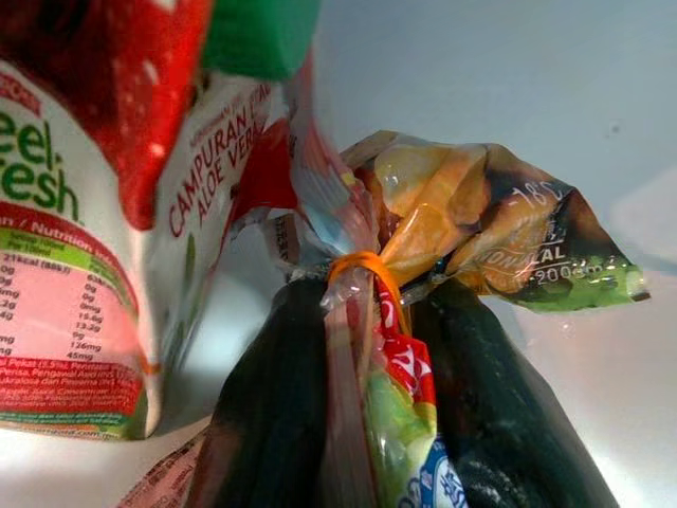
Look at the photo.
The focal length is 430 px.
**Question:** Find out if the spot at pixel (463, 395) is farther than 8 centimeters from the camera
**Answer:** Nope.

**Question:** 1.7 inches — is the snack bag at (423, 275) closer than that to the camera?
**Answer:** Nope.

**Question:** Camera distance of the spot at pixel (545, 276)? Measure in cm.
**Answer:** 8.4 centimeters.

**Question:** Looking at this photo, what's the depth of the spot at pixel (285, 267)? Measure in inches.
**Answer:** 3.4 inches.

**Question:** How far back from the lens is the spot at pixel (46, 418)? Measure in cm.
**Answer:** 7.6 centimeters.

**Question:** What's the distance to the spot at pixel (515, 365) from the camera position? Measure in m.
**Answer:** 0.062 meters.

